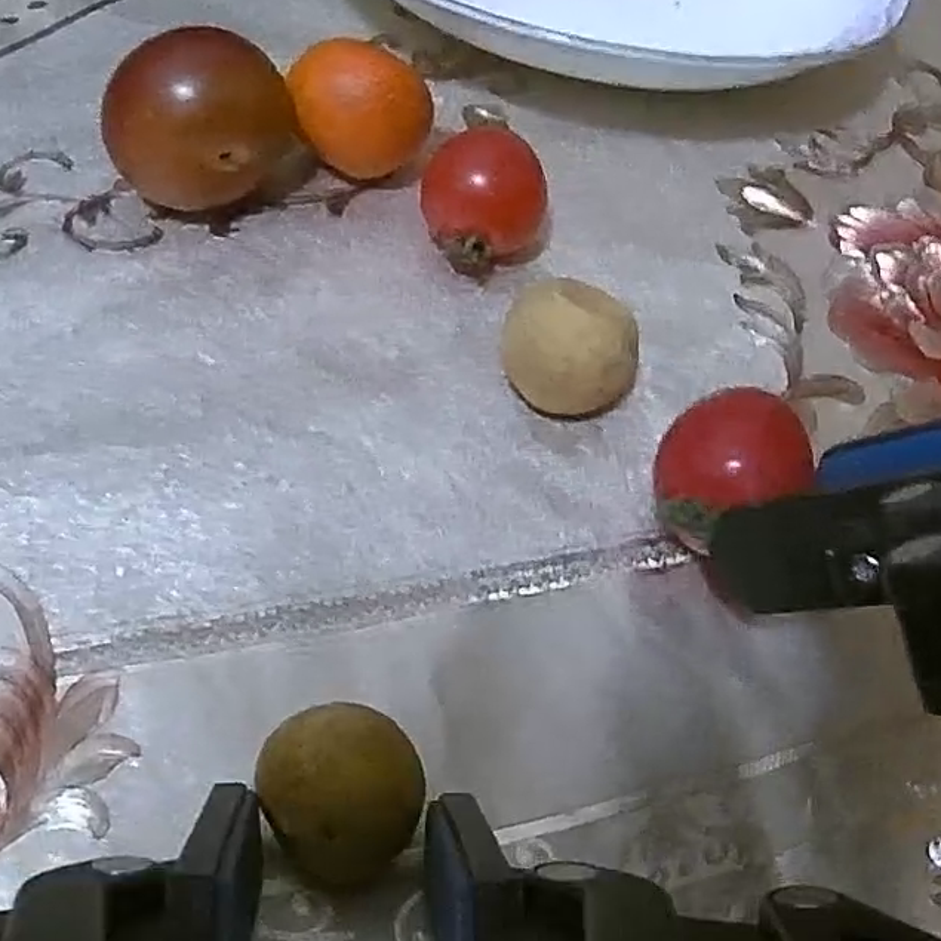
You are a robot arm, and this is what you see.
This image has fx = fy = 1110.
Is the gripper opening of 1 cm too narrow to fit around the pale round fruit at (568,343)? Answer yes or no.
Yes
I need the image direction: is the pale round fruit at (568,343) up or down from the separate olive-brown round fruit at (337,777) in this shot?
up
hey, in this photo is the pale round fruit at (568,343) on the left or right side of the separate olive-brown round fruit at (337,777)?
right
